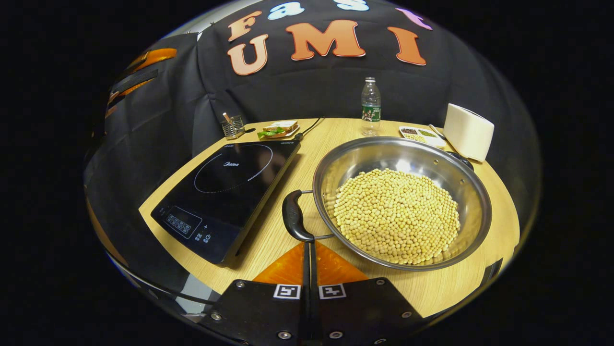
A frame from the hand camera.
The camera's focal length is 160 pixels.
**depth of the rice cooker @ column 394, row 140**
I can't spot any rice cooker.

**Find the black induction cooktop. Give the pixel, then the depth in cm.**
column 226, row 185, 24.3 centimetres

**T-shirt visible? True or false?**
false

